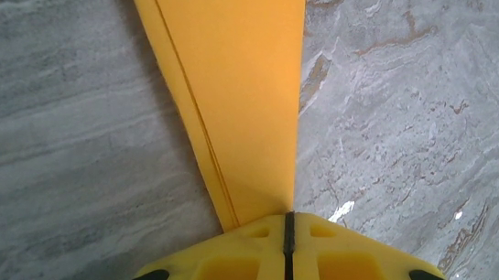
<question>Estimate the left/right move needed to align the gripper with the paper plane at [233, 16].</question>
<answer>1.2 centimeters to the left.</answer>
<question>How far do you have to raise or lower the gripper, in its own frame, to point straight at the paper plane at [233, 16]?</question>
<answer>Go 5.5 centimeters up.</answer>
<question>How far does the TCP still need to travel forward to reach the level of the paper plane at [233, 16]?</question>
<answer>It's 0.6 centimeters.</answer>
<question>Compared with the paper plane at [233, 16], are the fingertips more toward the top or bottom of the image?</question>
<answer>The fingertips are closer to the bottom edge than the paper plane at [233, 16].</answer>
